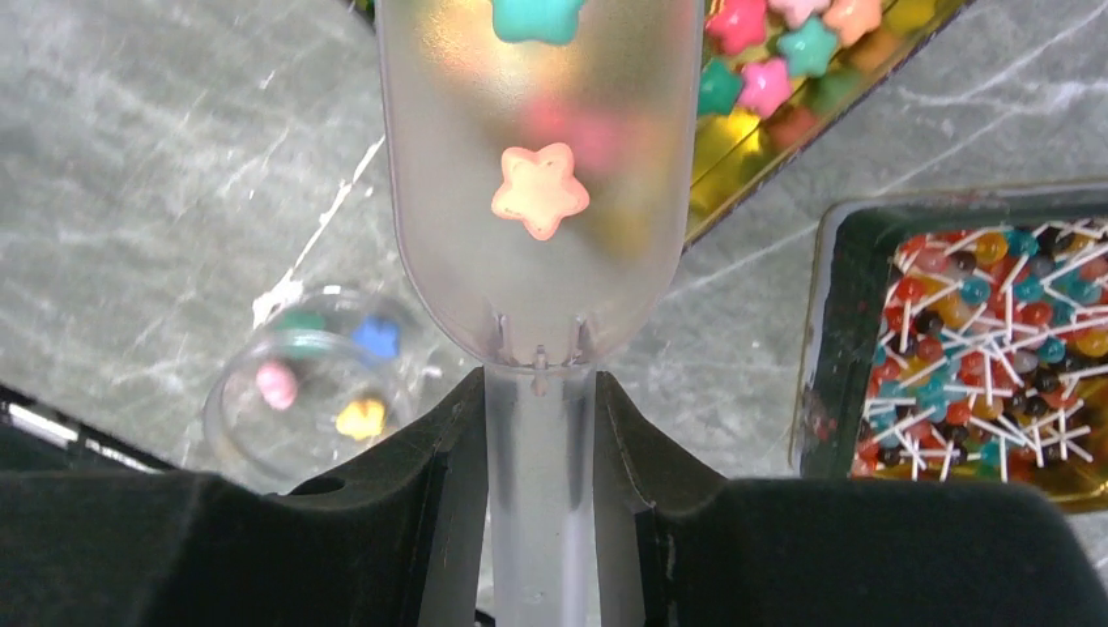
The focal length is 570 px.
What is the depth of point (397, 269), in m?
0.271
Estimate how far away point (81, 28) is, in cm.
21.9
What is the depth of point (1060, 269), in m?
0.281
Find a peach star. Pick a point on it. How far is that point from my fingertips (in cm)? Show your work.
Where the fingertips would meet: pixel (542, 382), depth ≈ 14.9 cm
Peach star: pixel (536, 190), depth ≈ 10.6 cm
Ahead = object depth - fingertip depth = 10.6 - 14.9 = -4.3 cm
Right of the fingertips ≈ 0.0 cm
Down from the fingertips ≈ -4.1 cm
Total distance = √(ahead² + right² + down²) = √((-4.3)² + 0.0² + (-4.1)²) = 5.9 cm
